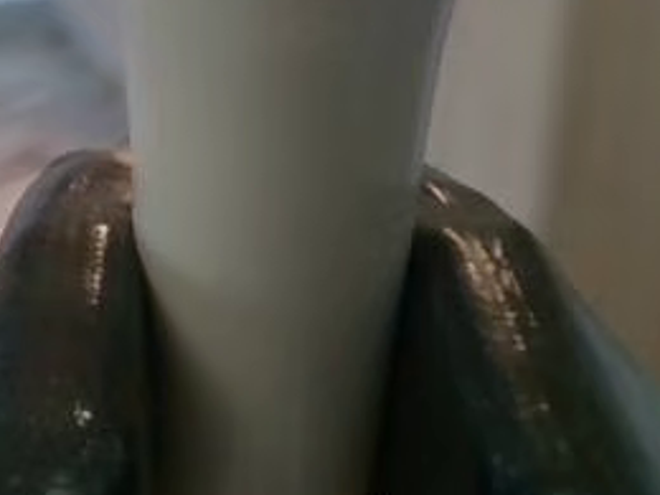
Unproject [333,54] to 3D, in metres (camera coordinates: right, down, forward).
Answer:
(0.000, -0.012, 0.062)

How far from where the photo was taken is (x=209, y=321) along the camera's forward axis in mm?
72

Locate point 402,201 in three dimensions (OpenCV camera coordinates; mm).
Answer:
(5, -3, 73)

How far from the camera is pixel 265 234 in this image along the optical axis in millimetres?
67

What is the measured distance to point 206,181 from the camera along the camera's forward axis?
0.219ft

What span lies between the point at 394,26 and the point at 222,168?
0.046ft

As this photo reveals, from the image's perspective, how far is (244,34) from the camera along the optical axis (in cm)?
6.1

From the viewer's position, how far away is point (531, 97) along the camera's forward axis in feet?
2.81

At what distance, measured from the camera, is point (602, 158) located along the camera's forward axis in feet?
2.89

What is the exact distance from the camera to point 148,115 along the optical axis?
0.07 metres

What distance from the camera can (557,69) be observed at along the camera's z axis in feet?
2.71

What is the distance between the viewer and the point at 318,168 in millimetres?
66

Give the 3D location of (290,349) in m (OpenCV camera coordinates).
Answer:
(-0.003, 0.007, 0.073)
